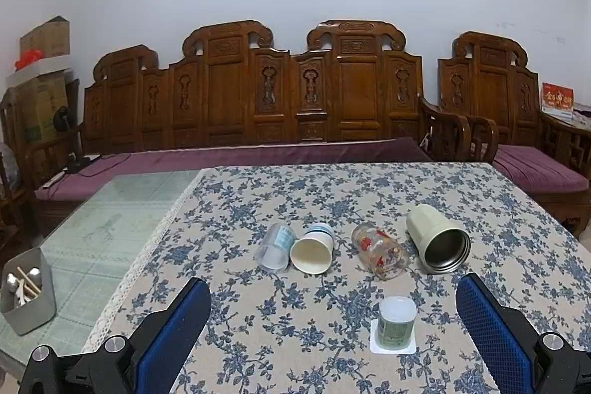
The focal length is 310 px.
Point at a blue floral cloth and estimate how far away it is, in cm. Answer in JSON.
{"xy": [280, 383], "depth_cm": 32.2}
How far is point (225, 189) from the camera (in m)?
0.815
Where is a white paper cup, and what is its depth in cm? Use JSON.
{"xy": [311, 252], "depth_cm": 50.5}
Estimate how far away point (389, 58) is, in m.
1.508
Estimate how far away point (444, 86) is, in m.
1.557
